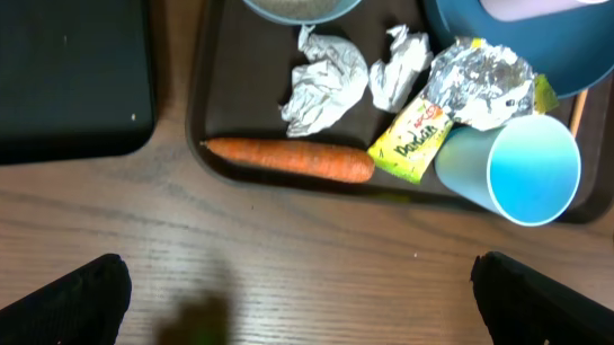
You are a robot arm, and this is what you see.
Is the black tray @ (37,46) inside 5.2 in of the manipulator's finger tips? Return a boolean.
False
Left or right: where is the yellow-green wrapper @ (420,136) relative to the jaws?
Confirmed: right.
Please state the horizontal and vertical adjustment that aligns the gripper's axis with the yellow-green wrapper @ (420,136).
It's 98 mm right and 53 mm down.
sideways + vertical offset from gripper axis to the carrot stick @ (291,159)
Shift 6 mm left and 62 mm down.
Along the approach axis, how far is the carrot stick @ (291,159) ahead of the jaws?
Still 174 mm.
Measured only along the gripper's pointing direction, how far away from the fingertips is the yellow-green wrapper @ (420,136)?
Estimated 196 mm.
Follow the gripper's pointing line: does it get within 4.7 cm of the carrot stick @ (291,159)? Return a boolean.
False
